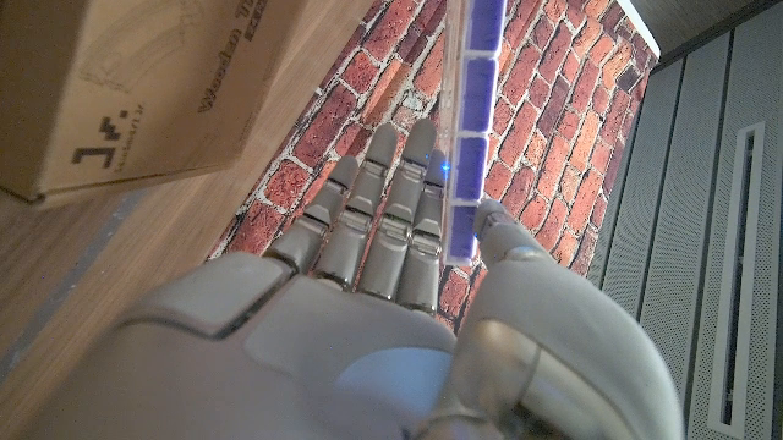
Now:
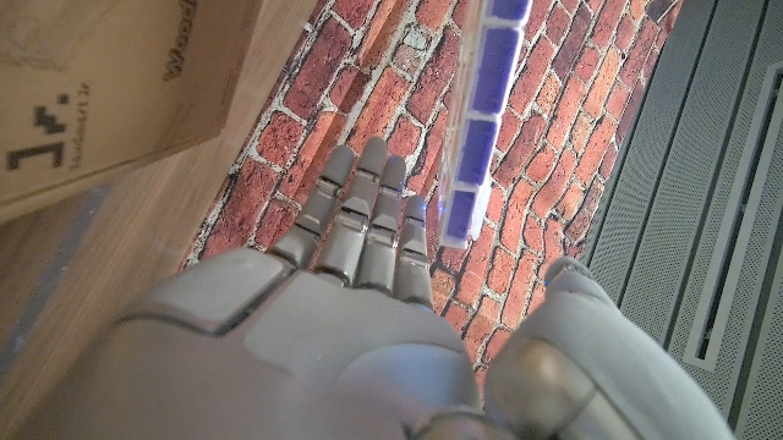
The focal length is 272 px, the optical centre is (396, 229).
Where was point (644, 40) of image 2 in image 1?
[618, 106]
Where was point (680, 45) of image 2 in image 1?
[655, 112]
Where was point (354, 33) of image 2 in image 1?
[358, 97]
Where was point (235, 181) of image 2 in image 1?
[241, 221]
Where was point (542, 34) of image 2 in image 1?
[526, 100]
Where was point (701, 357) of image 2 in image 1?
[727, 423]
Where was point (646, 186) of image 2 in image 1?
[642, 235]
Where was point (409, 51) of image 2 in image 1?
[407, 112]
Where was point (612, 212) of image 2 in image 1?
[611, 263]
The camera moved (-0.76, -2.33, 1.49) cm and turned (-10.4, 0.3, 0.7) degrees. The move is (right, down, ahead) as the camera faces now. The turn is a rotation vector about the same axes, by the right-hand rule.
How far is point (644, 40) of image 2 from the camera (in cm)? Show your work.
Same point in image 1: (618, 106)
Lens distortion: small, but non-square pixels can throw off triangulation
Estimated depth ≈ 76.1 cm
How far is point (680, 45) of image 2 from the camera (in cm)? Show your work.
Same point in image 1: (655, 112)
Lens distortion: small, but non-square pixels can throw off triangulation
Estimated depth ≈ 148.7 cm
